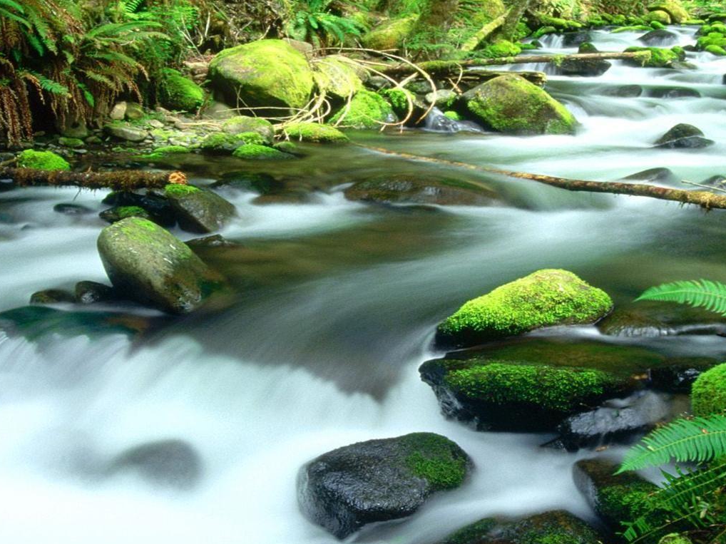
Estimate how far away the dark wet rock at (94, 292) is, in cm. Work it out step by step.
Endpoints: (73, 293), (115, 293)
Physical span: about 27.5 cm
Apparent span = 115 - 73 = 42 px
Focal length: about 740 px
Distance from the camera = focal length * physical span / apparent span = 740 * 27.5 / 42 = 484.5 cm
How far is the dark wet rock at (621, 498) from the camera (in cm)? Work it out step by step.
Endpoints: (573, 465), (652, 508)
Physical span: about 34.7 cm
Apparent span = sqrt((652 - 573)^2 + (508 - 465)^2) = 90 px
Distance from the camera = focal length * physical span / apparent span = 740 * 34.7 / 90 = 285.3 cm
